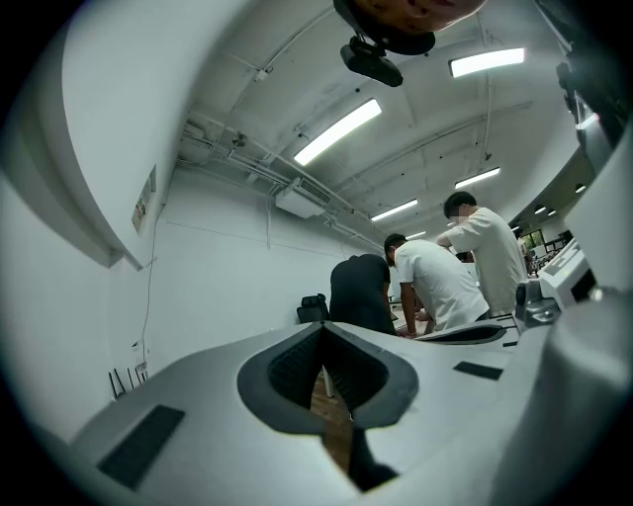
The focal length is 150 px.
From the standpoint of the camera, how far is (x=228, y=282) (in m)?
1.830

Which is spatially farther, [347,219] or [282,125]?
[347,219]

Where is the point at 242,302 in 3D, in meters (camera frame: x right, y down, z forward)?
(-1.071, 0.722, 1.896)

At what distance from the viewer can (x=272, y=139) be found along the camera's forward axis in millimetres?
1713

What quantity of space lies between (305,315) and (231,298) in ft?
3.830

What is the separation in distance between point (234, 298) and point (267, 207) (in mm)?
1665

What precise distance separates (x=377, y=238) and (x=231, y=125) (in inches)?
237.61

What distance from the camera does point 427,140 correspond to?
75.01 inches

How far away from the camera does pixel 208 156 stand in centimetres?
153.1

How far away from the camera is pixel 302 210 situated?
2.885 m

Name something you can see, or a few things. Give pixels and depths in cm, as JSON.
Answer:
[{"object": "people", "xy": [361, 295], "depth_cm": 71.9}]

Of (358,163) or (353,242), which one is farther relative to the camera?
(353,242)

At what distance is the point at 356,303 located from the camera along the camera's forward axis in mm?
713

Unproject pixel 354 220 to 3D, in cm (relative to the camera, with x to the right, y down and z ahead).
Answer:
(110.9, -97.0, 465.6)

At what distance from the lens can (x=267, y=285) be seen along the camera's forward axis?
2274 mm

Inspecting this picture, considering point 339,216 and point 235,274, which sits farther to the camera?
point 339,216

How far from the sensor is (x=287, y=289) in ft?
8.339

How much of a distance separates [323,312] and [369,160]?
2.845m
